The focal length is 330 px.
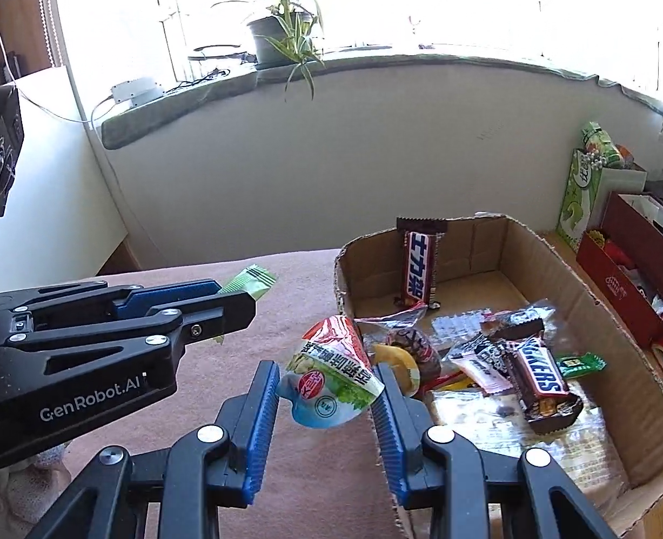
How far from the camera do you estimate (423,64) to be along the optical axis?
0.553m

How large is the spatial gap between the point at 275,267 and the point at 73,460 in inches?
11.29

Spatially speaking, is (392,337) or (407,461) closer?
(407,461)

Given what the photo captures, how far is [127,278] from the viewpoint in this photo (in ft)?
1.281

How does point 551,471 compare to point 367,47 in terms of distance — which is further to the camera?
point 367,47

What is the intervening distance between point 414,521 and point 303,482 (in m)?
0.075

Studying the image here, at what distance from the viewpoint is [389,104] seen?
0.610 meters

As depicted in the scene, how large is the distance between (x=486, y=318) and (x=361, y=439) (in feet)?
0.451

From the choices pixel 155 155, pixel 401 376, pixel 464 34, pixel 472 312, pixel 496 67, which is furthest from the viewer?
pixel 464 34

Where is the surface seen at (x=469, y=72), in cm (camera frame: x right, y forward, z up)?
(28.3, 55.3, 40.6)

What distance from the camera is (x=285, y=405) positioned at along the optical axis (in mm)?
226

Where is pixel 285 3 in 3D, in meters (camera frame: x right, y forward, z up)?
(-0.076, 0.444, 0.471)

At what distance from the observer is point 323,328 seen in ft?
0.394

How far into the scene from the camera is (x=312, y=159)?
68.4 cm

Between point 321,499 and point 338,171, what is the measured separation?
640 millimetres

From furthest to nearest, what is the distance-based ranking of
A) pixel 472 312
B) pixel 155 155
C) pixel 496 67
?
pixel 155 155 > pixel 496 67 > pixel 472 312

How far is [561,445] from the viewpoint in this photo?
0.127m

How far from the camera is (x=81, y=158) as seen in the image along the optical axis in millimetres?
612

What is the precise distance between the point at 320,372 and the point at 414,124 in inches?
25.69

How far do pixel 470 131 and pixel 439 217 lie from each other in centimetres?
22.1

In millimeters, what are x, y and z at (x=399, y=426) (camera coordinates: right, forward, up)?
(18, 80, -41)

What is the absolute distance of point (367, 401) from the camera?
0.312 ft

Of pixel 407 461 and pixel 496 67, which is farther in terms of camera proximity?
pixel 496 67
